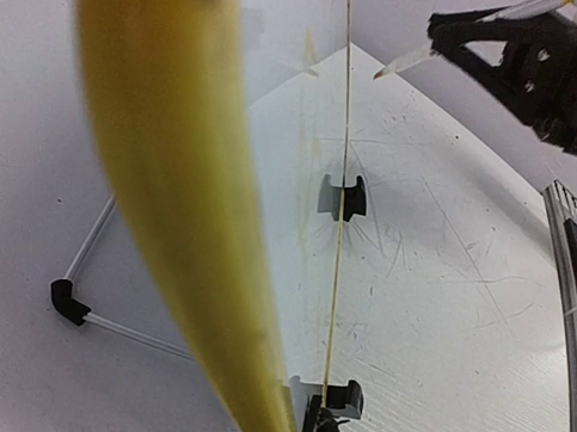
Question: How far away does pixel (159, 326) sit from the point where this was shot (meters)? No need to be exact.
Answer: Roughly 0.20 meters.

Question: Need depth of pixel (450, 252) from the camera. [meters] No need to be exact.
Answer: Roughly 0.36 meters.

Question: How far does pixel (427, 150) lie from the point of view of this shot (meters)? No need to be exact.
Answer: Roughly 0.47 meters.

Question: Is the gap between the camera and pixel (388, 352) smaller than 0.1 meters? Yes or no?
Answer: No.

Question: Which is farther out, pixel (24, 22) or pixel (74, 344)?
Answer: Pixel (24, 22).

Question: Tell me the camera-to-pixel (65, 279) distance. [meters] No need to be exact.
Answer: Roughly 0.18 meters.

